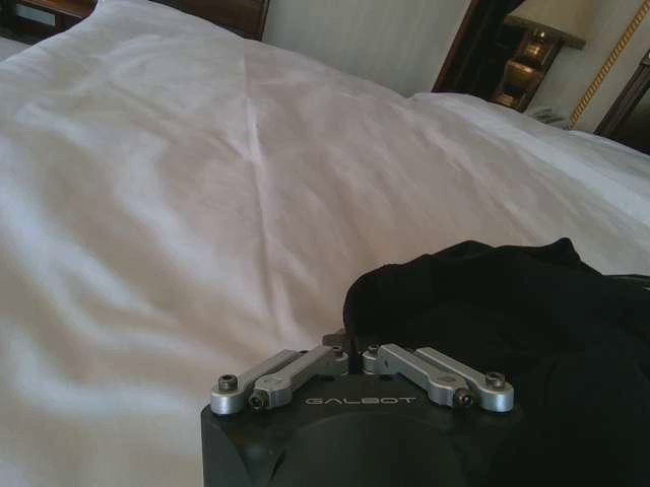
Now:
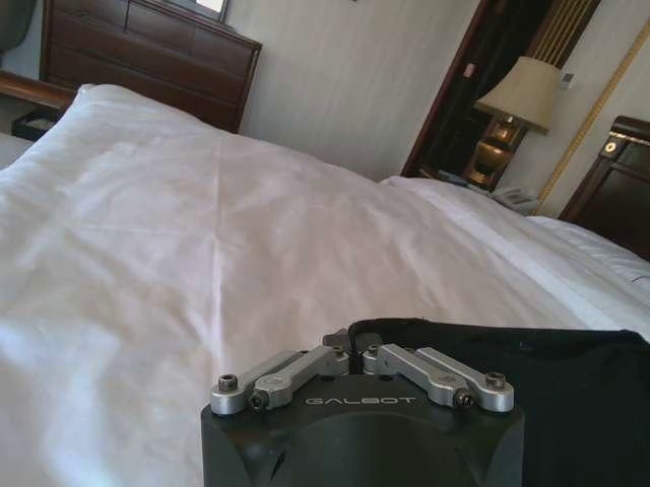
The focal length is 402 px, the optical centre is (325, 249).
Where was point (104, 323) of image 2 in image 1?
[152, 135]
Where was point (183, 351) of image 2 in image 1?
[226, 160]
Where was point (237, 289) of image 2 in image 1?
[271, 132]
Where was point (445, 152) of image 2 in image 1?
[471, 82]
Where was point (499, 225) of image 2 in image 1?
[528, 127]
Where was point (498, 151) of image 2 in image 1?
[529, 70]
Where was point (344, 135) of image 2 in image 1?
[365, 67]
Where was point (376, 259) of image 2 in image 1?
[403, 136]
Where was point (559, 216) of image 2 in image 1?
[593, 133]
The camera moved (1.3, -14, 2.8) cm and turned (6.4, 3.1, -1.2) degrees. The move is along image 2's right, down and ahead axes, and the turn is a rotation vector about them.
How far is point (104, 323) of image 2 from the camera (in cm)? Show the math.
Same point in image 1: (152, 135)
Lens distortion: small
Corrected for the turn = (152, 135) rotated by (-6.4, -3.1, 1.2) degrees = (132, 176)
Disparity in y = 176 - 323 = -147 px
Pixels from centre = 176 - 249 = -73 px
Depth = (focal length · move down - pixels from centre · move ahead) / disparity = (402 · (-14) - (-73) · 2.8) / (-147) = (-5628 - (-204.4)) / (-147) = -5423.6 / (-147) = 36.9 cm
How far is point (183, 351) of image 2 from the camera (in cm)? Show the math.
Same point in image 1: (226, 160)
Lens distortion: small
Corrected for the turn = (226, 160) rotated by (-6.4, -3.1, 1.2) degrees = (206, 203)
Disparity in y = 203 - 351 = -148 px
Pixels from centre = 203 - 249 = -46 px
Depth = (focal length · move down - pixels from centre · move ahead) / disparity = (402 · (-14) - (-46) · 2.8) / (-148) = (-5628 - (-128.8)) / (-148) = -5499.2 / (-148) = 37.2 cm
